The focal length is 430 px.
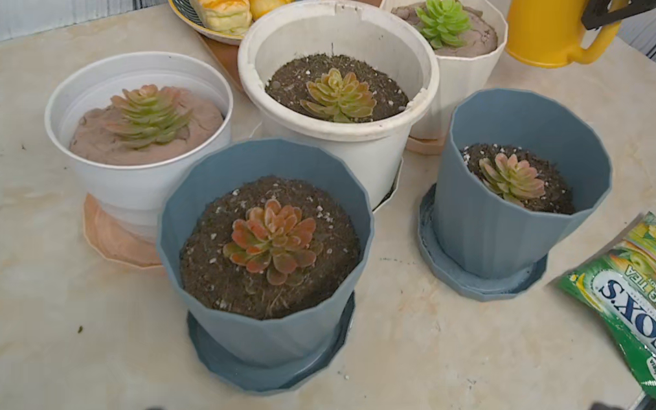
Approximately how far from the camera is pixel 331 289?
29.8 cm

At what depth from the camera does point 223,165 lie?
1.055 ft

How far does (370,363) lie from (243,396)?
10.0 centimetres

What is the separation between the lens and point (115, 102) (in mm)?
339

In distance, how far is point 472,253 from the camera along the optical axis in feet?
1.196

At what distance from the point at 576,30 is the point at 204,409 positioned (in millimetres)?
482

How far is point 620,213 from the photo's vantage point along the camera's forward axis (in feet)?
1.523

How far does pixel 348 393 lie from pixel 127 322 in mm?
185

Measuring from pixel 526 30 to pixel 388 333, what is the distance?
0.331 meters

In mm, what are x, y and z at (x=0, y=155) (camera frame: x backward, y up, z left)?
(-457, 47, 317)

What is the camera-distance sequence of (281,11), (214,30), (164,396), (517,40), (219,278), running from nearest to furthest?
(219,278), (164,396), (281,11), (517,40), (214,30)

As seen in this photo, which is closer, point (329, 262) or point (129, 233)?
point (329, 262)

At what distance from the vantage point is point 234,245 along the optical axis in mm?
301

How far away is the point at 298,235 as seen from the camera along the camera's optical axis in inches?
11.79

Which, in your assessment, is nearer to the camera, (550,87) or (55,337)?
(55,337)

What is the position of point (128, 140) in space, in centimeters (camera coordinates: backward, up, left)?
(-33.6, 4.6, 14.5)

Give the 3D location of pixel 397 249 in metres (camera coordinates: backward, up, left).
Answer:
(-0.420, -0.040, -0.070)

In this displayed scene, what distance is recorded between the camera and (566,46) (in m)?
0.441

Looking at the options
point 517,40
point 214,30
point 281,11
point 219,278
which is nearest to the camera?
point 219,278

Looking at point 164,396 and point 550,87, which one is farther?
point 550,87

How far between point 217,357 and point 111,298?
0.348ft

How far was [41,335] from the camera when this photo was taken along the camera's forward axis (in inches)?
14.46

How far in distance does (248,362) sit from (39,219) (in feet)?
0.784
